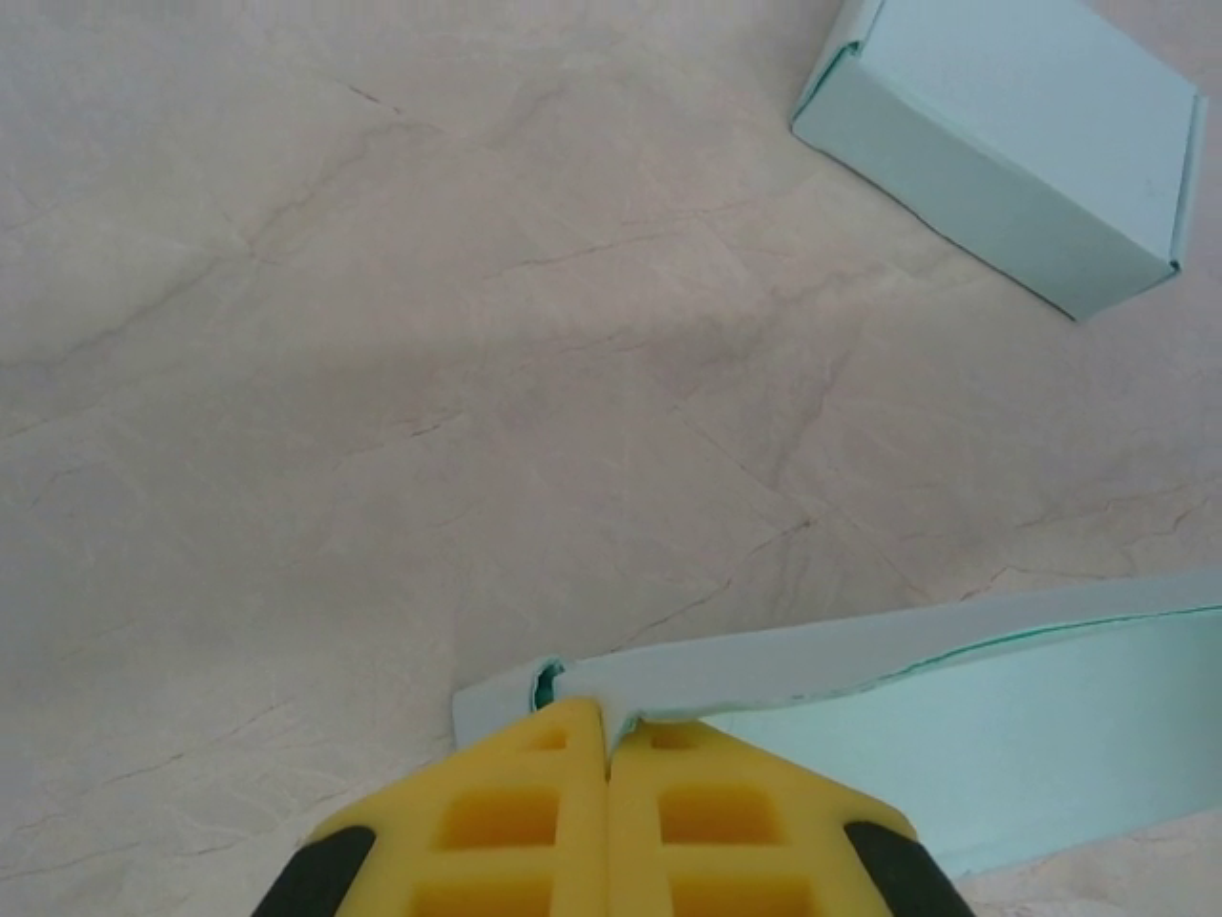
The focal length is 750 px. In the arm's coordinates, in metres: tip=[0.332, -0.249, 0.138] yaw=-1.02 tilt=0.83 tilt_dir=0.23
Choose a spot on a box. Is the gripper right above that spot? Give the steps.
Box: at (1020, 125)
Spot straight below the gripper: (462, 729)
Offset right in the image ≈ 0.186 m
Offset up in the image ≈ 0.207 m
Image right, in the arm's axes = (cos(yaw), sin(yaw)) = (cos(-1.02), sin(-1.02)) = (0.523, -0.852)
Image up, in the arm's axes = (-sin(yaw), cos(yaw)) = (0.852, 0.523)
Move = offset right × image right + offset up × image up = 0.186 × (0.523, -0.852) + 0.207 × (0.852, 0.523) = (0.274, -0.050) m
Goal = tip + move = (0.332, -0.249) + (0.274, -0.050) = (0.606, -0.299) m
Length of the move = √(0.274² + (-0.050)²) = 0.279 m
Lined up (within 0.02 m)? 0.279 ≥ 0.02, so no
